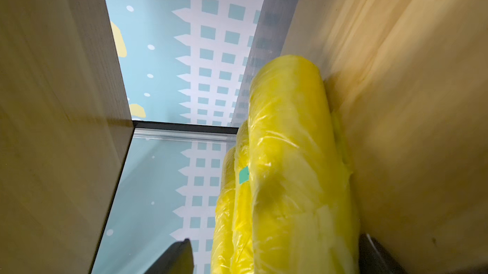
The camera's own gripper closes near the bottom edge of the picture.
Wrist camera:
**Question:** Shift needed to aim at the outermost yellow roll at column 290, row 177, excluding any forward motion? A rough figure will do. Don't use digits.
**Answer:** six millimetres to the right, then thirty millimetres up

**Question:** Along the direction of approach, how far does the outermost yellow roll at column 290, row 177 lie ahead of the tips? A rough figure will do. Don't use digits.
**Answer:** eleven millimetres

